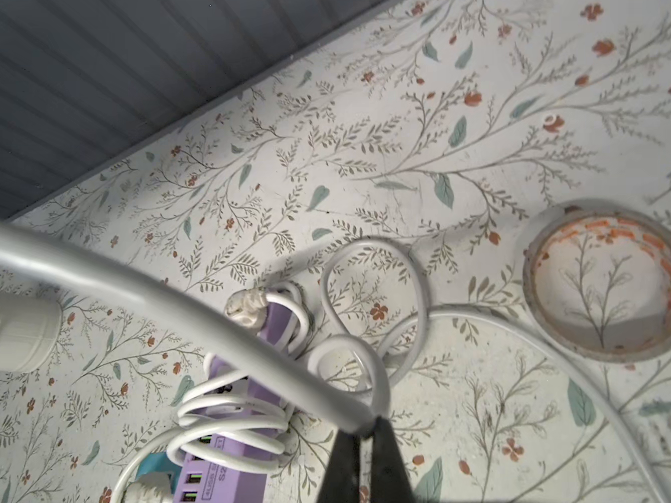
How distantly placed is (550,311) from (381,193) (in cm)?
16.9

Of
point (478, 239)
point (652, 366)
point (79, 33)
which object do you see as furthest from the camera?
point (79, 33)

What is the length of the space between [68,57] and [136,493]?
49.8cm

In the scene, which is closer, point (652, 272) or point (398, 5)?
point (652, 272)

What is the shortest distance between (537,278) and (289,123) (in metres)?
0.315

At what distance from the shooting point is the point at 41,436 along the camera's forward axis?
1.444 feet

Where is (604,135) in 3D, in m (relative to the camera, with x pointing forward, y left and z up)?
(0.235, -0.205, 0.082)

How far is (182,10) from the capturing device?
0.430m

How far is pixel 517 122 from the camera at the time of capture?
27.2 cm

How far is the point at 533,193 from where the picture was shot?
247 millimetres

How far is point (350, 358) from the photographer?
27.9 cm

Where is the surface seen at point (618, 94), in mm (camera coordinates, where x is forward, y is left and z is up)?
(238, -220, 114)

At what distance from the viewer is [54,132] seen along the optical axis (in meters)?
0.582

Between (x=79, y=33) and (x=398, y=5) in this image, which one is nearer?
(x=398, y=5)

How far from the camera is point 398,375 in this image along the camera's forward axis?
0.830 ft

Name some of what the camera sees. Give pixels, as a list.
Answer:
- cord (164, 290)

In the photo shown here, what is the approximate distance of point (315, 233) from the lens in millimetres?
339

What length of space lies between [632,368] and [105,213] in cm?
64.3
